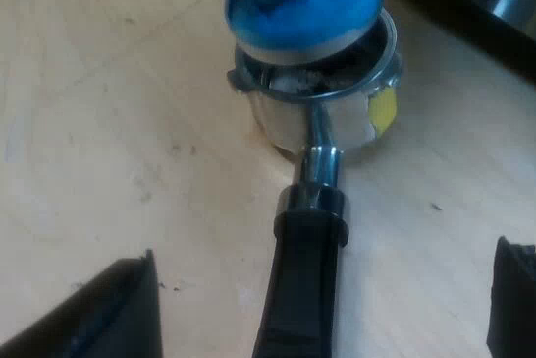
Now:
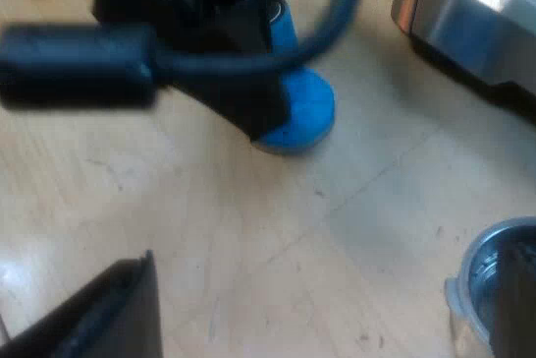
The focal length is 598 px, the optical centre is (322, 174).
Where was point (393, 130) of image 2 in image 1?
out of view
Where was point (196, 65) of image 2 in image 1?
moved
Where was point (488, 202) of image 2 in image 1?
hidden
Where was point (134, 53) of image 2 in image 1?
moved
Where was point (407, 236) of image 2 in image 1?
[222, 59]
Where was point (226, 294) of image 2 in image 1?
[23, 115]
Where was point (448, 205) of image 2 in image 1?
hidden
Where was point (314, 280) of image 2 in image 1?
[123, 100]
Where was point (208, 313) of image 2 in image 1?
[3, 133]
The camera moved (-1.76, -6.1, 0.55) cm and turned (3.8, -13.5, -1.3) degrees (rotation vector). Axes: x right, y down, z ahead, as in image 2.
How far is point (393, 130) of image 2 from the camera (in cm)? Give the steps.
In image 1: out of view, so can't triangulate
Depth by eye ≈ 30.4 cm
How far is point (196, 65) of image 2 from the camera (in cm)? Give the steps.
In image 1: it moved, so can't triangulate
Depth by eye ≈ 16.3 cm
